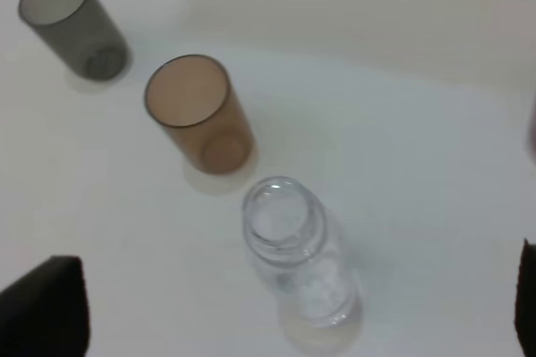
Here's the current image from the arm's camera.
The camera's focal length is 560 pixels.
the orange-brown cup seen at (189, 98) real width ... 2.3 in.
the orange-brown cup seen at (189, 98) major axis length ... 4.2 in.
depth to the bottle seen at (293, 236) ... 12.3 in.
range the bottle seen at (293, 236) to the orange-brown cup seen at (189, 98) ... 7.0 in.
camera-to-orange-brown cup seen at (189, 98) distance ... 17.6 in.
